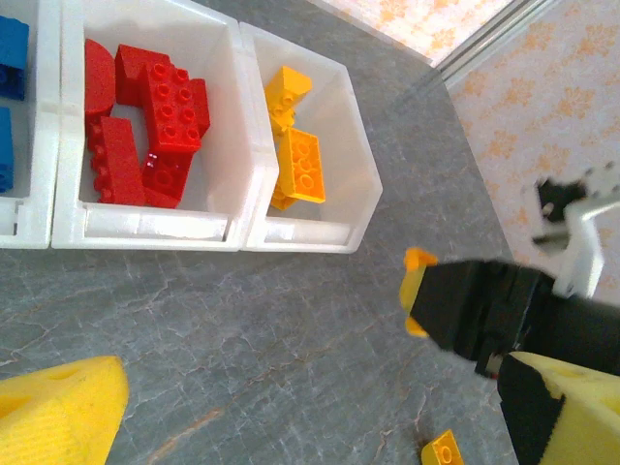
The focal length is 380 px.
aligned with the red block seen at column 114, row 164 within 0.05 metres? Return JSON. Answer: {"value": false}
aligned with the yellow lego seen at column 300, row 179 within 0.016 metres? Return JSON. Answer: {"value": false}
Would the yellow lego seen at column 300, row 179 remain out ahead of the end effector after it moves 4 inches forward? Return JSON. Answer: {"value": true}
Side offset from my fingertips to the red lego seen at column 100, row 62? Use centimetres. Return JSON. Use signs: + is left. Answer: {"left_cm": 14.9}
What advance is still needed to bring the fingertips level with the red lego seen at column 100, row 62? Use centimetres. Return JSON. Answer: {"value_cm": 22.1}
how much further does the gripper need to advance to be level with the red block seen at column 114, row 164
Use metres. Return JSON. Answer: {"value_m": 0.169}
